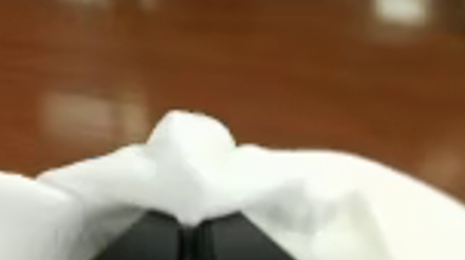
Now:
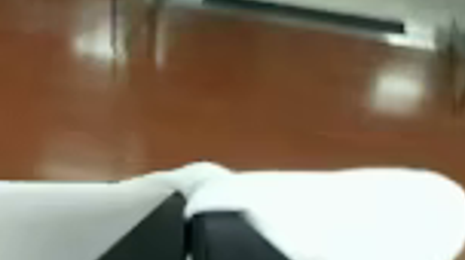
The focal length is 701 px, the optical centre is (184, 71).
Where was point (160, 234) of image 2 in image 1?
on the gripper
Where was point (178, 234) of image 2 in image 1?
on the gripper
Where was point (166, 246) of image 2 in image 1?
on the gripper
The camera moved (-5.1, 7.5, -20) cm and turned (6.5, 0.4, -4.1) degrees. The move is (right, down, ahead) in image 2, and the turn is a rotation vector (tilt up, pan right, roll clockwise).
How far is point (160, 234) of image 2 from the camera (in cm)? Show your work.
Same point in image 1: it moves with the camera, so can't triangulate
Depth ≈ 15.9 cm
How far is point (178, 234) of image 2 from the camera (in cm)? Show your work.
Same point in image 1: it moves with the camera, so can't triangulate
Depth ≈ 16.2 cm
